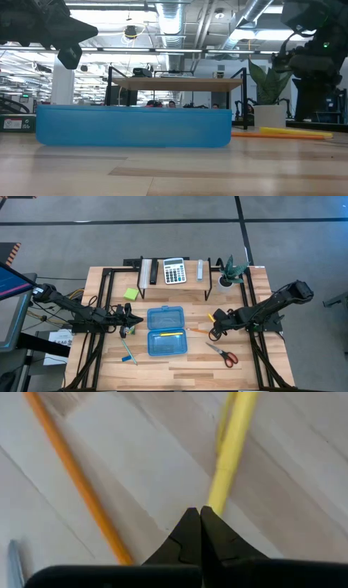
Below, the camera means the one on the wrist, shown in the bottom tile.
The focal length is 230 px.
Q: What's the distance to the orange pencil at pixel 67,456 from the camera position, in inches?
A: 5.6
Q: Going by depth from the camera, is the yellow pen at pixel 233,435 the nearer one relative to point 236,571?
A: no
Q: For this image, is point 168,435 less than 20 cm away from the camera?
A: yes
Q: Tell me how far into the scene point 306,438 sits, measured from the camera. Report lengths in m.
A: 0.133
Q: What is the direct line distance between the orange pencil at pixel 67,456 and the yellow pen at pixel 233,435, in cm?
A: 10.3
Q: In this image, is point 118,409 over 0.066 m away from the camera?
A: yes
